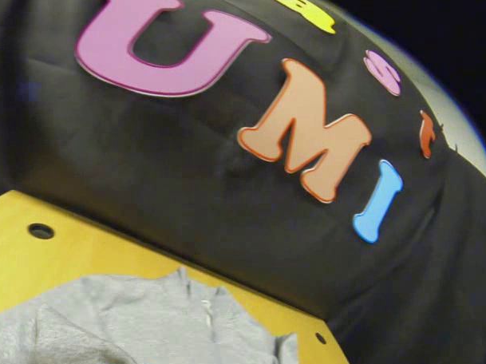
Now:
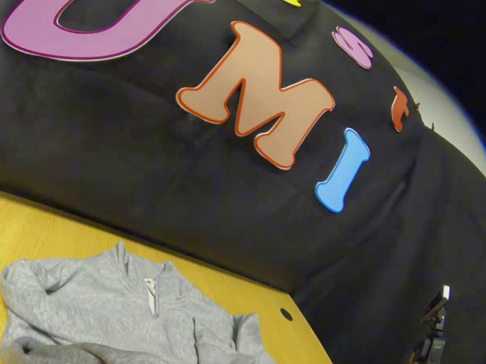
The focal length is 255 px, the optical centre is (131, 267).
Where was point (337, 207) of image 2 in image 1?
[372, 237]
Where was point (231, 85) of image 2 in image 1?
[283, 125]
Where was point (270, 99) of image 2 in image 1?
[315, 137]
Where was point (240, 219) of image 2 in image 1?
[286, 248]
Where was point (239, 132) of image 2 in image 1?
[289, 169]
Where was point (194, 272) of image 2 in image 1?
[242, 295]
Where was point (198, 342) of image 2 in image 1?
[245, 357]
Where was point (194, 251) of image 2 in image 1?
[243, 276]
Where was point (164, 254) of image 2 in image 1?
[217, 280]
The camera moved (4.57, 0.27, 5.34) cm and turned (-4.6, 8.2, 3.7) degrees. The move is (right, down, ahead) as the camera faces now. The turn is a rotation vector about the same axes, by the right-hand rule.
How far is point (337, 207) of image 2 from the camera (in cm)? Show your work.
Same point in image 1: (372, 237)
Lens distortion: too large to triangulate
Estimated depth ≈ 49.9 cm
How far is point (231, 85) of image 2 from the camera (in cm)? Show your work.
Same point in image 1: (283, 125)
Lens distortion: too large to triangulate
Estimated depth ≈ 31.5 cm
